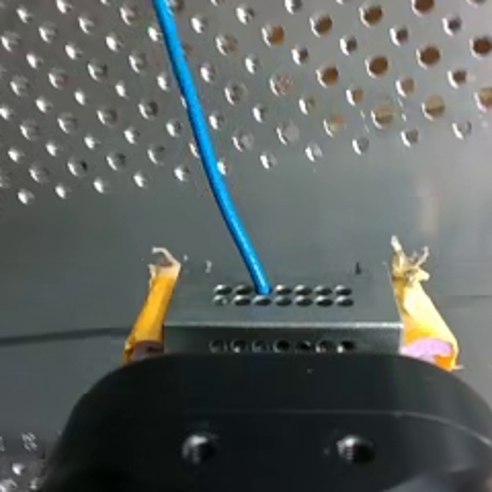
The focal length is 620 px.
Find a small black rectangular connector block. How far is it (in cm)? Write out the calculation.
Location: (320, 314)
Edge pixels: (169, 312), (396, 312)
Apparent size = 396 − 169 = 227 px
Real size ≈ 4.1 cm
Depth = focal length × real size ÷ apparent size = 620 × 4.1 ÷ 227 = 11.2 cm
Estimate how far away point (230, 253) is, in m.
0.30
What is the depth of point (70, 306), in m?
0.33
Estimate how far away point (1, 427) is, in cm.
35.3
